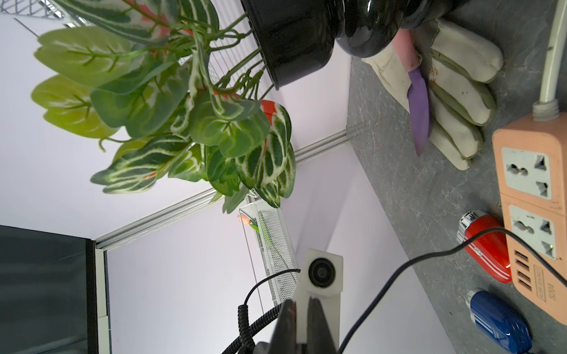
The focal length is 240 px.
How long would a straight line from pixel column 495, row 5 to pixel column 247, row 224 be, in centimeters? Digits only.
70.7

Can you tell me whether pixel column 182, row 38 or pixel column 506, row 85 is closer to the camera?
pixel column 182, row 38

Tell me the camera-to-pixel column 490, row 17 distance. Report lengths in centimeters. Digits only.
18.1

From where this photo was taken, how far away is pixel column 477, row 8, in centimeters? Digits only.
18.8

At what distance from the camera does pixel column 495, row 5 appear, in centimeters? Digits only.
17.4

